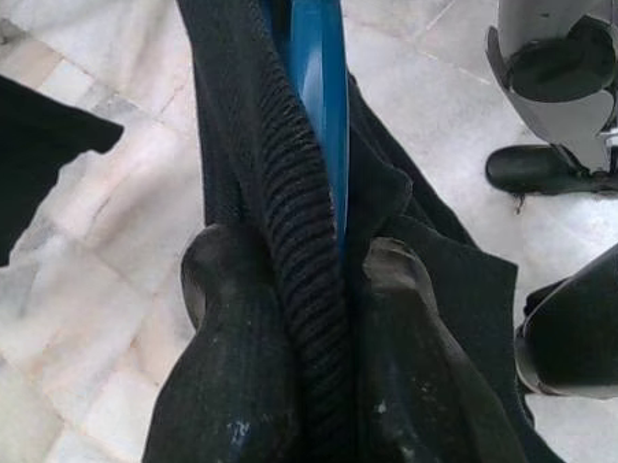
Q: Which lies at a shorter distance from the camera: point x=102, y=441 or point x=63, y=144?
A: point x=63, y=144
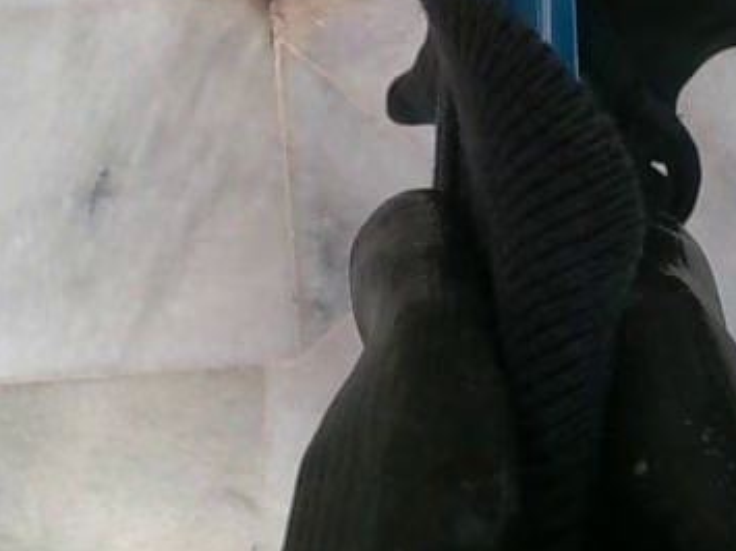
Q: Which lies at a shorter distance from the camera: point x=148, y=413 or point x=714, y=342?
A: point x=714, y=342
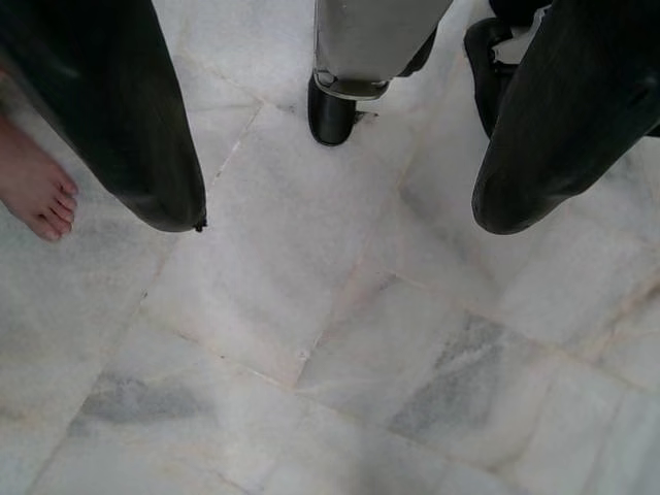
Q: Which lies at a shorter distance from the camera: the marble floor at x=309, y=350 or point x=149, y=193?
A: point x=149, y=193
